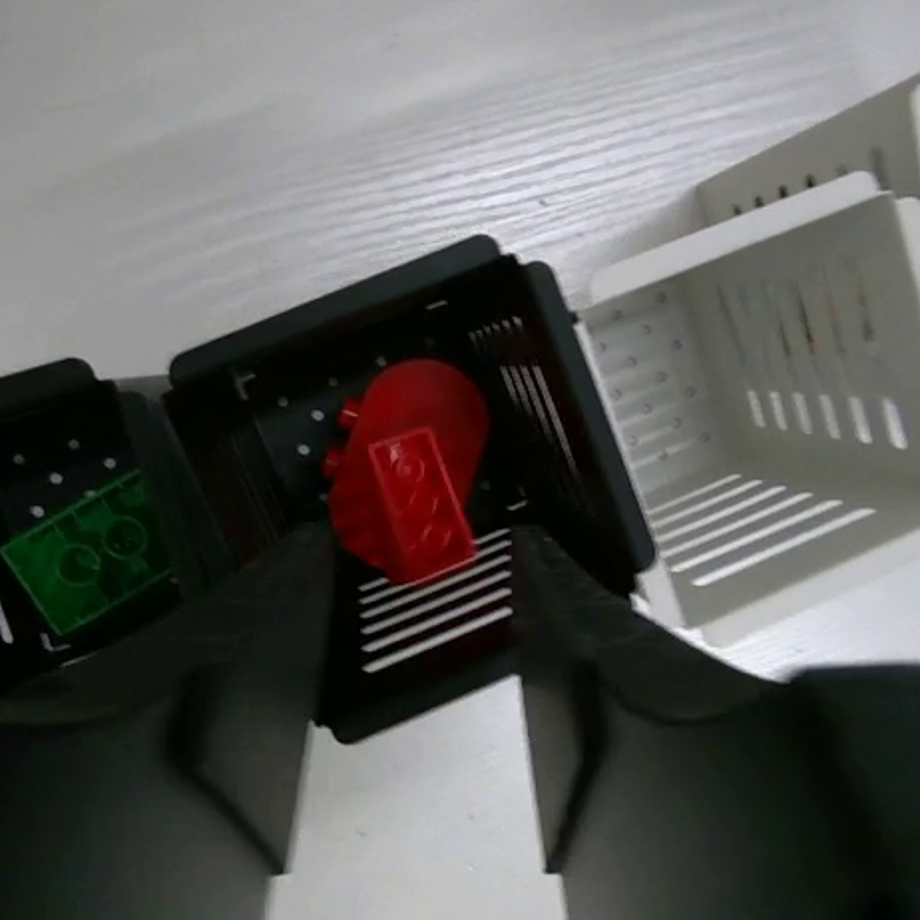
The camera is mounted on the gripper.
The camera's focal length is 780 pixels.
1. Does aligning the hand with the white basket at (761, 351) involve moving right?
Yes
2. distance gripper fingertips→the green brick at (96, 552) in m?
Approximately 0.129 metres
